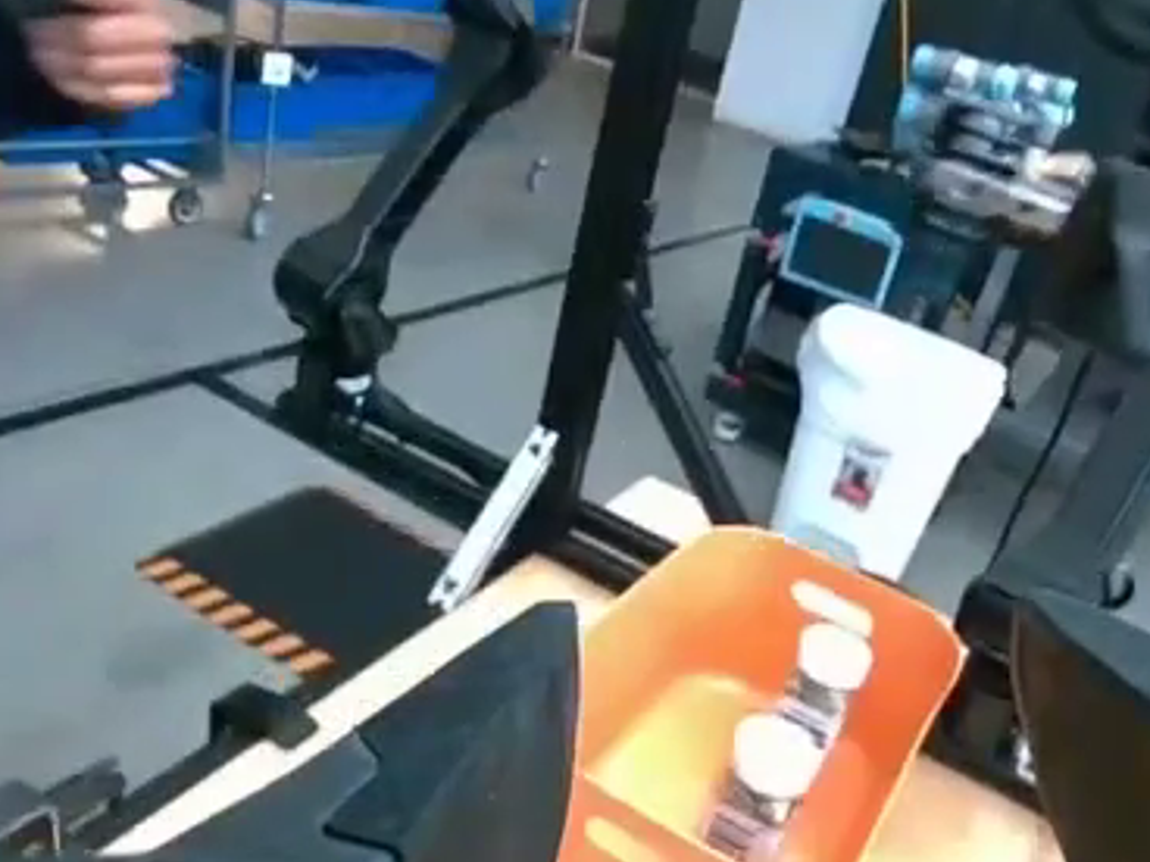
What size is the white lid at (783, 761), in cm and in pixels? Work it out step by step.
True size ~ 4.4 cm
Edge pixels: (736, 738), (814, 777)
Size in the image = sqrt((814 - 736)**2 + (777 - 738)**2) = 87 px
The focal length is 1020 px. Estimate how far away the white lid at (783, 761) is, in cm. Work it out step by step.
Distance = focal length * true size / size in the image = 1020 * 4.4 / 87 = 51.6 cm
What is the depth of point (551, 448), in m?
0.763
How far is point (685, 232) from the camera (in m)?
4.594
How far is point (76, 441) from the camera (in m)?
2.260
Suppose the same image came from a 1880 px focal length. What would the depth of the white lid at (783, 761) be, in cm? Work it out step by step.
Distance = focal length * true size / size in the image = 1880 * 4.4 / 87 = 95.1 cm
